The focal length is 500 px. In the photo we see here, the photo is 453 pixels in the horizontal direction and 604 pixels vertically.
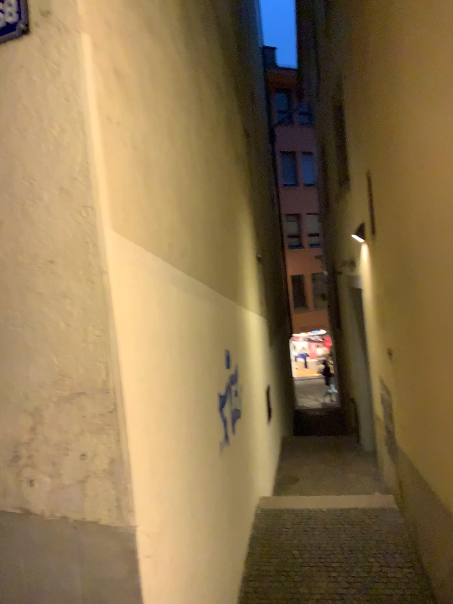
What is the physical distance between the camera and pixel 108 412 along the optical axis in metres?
1.73

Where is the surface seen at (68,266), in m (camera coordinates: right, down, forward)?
(-0.54, -0.10, 1.72)

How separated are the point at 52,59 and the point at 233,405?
2.68 m

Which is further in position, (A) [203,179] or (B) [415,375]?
(B) [415,375]

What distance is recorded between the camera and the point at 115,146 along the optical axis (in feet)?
5.94

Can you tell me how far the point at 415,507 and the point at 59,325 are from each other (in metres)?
3.27

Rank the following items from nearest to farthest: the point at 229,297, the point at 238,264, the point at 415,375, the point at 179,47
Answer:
1. the point at 179,47
2. the point at 415,375
3. the point at 229,297
4. the point at 238,264

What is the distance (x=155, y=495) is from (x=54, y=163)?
130 cm

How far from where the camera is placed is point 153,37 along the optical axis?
244 centimetres

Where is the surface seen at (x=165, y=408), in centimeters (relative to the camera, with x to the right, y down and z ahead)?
(-26, 49, 216)

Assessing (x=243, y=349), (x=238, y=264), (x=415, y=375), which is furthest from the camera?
(x=238, y=264)

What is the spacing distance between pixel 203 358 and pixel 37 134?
5.38 feet

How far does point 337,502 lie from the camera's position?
16.2 feet

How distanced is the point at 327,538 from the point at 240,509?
1097 millimetres

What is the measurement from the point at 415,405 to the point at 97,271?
2899mm

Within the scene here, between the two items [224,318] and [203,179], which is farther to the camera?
[224,318]

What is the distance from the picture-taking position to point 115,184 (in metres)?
1.78

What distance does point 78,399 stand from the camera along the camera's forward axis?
176 centimetres

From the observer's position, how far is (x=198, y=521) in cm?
258

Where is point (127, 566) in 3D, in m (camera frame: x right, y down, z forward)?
(-0.34, 0.94, 1.73)

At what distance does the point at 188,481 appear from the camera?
2.42 meters

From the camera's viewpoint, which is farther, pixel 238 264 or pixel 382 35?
pixel 238 264

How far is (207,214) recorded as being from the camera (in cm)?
346
